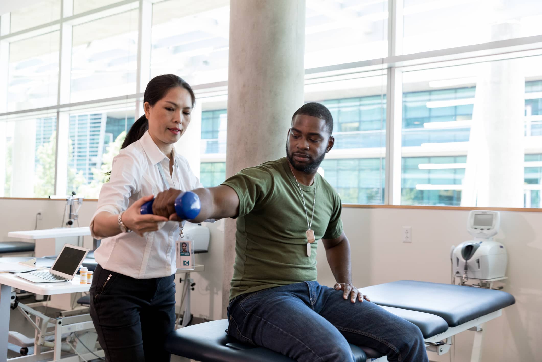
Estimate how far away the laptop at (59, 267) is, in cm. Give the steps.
Edges: (33, 282), (87, 248)
Physical size ≈ 32.5 cm
Apparent size = √((87 - 33)² + (282 - 248)²) = 64 px
Focal length ≈ 500 px
Distance from the camera = focal length · physical size / apparent size = 500 · 32.5 / 64 = 253.9 cm
